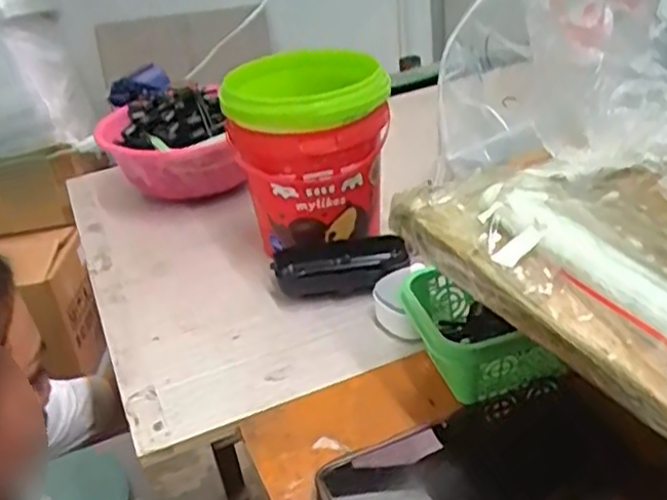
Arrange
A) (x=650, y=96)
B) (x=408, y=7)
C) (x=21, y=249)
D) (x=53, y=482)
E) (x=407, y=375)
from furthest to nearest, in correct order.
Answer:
(x=408, y=7), (x=21, y=249), (x=53, y=482), (x=407, y=375), (x=650, y=96)

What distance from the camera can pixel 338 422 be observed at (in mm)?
445

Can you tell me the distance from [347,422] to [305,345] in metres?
0.09

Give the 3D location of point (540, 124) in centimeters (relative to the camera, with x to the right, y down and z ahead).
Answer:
(10.9, -6.6, 37.2)

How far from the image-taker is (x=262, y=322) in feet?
1.78

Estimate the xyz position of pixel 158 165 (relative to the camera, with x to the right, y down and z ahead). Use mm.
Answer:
(-162, -78, 652)

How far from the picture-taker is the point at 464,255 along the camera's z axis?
0.34 metres

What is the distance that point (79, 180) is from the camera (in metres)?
0.81

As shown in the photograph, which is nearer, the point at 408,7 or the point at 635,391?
the point at 635,391

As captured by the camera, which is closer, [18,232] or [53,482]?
[53,482]

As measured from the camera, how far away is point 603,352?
0.27 metres

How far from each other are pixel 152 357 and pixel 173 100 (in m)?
0.29

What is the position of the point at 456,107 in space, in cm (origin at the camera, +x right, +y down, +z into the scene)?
(9.4, -11.0, 54.3)

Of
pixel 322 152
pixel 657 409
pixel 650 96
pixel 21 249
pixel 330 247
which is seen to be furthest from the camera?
pixel 21 249

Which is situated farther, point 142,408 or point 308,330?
point 308,330

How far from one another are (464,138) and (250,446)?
0.27m

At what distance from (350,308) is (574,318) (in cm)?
26.4

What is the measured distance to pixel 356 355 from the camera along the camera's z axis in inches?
19.58

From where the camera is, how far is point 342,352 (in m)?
0.50

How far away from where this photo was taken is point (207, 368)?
504 millimetres

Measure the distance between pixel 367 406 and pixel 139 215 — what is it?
0.38 meters

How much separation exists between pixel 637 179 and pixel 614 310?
0.423ft

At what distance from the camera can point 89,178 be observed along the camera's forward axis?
2.594 feet
